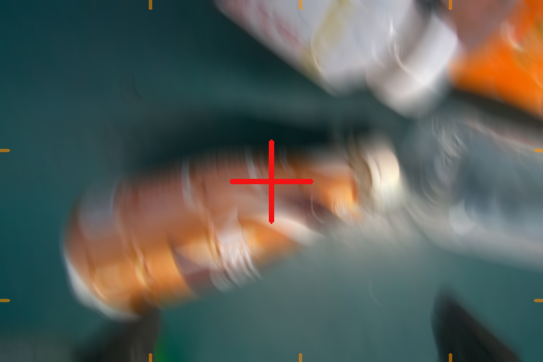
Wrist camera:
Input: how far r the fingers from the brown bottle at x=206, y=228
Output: Estimated at 53 millimeters.
